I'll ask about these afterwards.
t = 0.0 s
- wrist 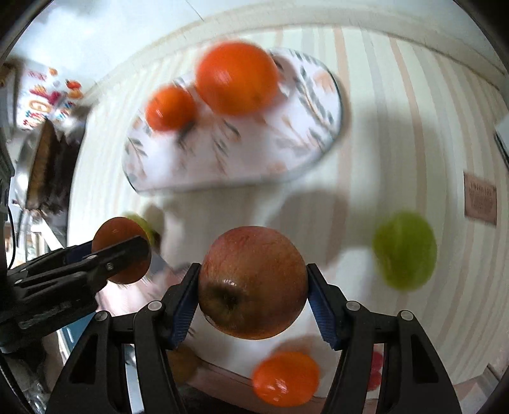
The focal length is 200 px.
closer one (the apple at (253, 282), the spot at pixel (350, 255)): apple at (253, 282)
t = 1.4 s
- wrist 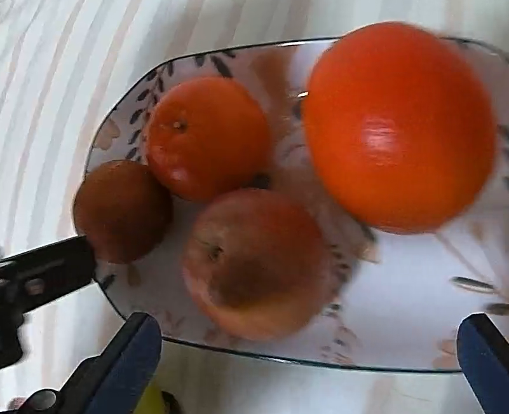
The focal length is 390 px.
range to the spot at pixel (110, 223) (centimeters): 18.2
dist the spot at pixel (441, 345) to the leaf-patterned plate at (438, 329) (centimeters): 0.8
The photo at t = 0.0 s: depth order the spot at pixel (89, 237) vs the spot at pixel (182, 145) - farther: spot at pixel (89, 237)
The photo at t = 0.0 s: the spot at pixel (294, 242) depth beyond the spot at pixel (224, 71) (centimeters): 4.8
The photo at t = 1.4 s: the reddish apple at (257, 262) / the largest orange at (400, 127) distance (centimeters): 6.9
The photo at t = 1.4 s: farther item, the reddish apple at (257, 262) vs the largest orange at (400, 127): reddish apple
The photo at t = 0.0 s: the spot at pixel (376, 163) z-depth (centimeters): 14.9
